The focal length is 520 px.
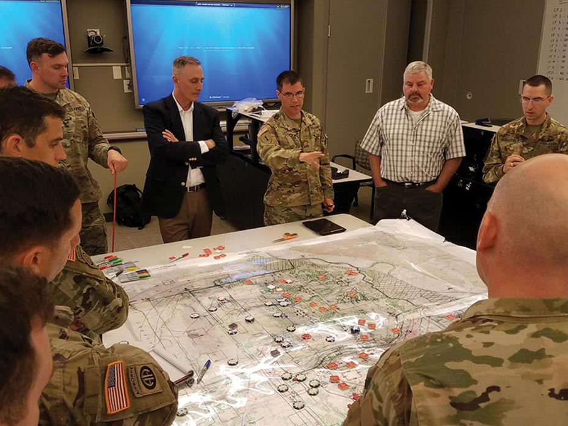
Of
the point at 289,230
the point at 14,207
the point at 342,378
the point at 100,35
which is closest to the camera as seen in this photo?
the point at 14,207

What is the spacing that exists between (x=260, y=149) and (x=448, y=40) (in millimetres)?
3687

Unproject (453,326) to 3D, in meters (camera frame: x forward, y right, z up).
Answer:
(0.97, 0.32, -0.21)

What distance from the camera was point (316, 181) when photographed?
3055 millimetres

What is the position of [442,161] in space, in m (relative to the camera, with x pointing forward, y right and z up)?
(3.25, 1.00, 0.32)

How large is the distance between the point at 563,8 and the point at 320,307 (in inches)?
158

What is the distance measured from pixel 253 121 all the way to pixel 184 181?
3.02 feet

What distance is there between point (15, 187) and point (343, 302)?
118 cm

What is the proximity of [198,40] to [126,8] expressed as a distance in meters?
0.70

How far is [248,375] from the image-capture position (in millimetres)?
1514

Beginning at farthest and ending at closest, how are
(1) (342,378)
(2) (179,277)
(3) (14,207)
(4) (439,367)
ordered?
1. (2) (179,277)
2. (1) (342,378)
3. (3) (14,207)
4. (4) (439,367)

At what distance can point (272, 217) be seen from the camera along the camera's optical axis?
10.4 ft

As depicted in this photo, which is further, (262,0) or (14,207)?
(262,0)

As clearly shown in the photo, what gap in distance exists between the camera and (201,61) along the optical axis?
16.8 feet

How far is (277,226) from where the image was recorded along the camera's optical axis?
2729 mm

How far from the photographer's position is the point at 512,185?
3.18ft

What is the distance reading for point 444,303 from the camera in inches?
74.7

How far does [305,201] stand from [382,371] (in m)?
2.13

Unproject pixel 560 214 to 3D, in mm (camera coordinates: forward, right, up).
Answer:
(898, 489, -2)

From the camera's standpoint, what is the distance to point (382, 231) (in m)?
2.57

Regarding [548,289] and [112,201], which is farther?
[112,201]

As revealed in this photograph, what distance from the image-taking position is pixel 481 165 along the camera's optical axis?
3766 millimetres
